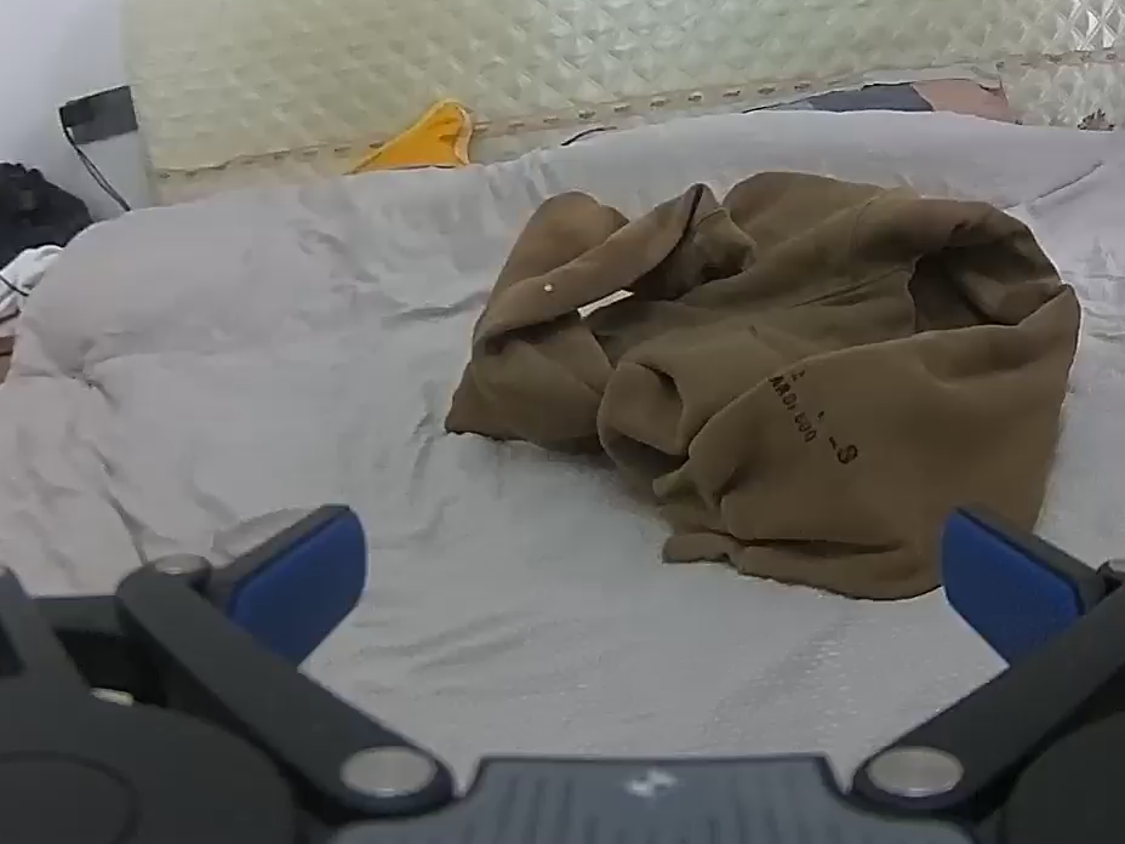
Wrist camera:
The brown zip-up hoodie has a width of 47.6 cm.
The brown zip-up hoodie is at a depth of 58.2 cm.
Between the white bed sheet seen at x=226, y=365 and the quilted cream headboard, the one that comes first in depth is the white bed sheet.
